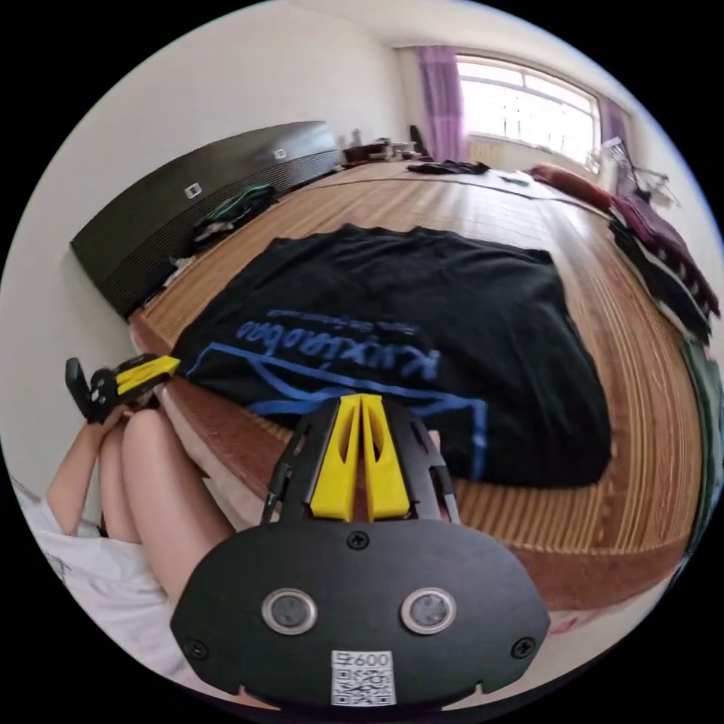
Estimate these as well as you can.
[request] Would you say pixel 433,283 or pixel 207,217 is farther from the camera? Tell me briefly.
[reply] Pixel 207,217.
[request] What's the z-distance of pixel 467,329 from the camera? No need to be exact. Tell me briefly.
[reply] It's roughly 22 cm from the lens.
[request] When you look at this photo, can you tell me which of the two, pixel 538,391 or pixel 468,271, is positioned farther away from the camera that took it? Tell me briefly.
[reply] Pixel 468,271.
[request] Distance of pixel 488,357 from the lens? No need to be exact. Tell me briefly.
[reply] I'd say 20 cm.
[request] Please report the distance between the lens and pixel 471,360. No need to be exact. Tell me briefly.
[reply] 20 cm, roughly.
